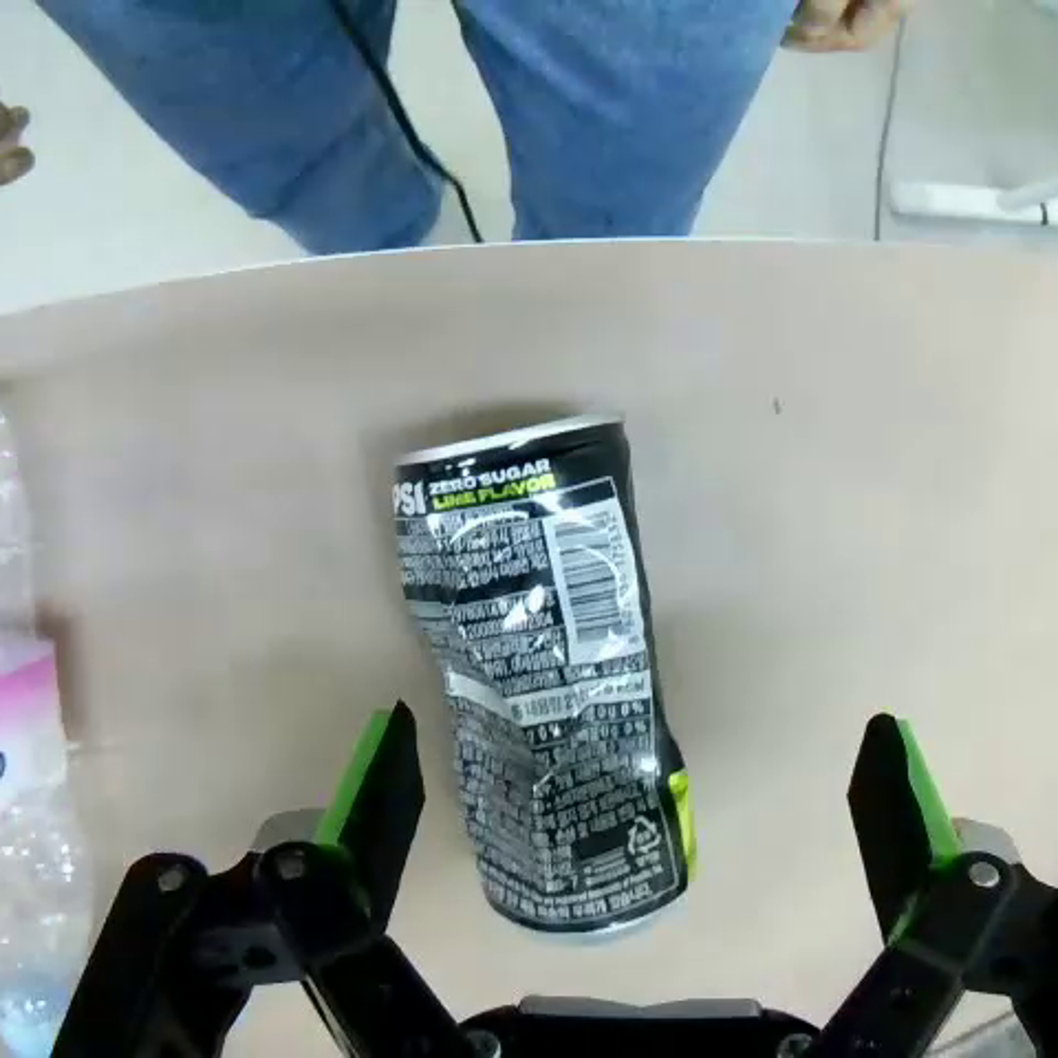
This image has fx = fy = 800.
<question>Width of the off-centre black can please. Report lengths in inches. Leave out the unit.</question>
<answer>1.8</answer>
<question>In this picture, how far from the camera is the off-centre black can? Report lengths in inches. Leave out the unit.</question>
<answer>6.1</answer>
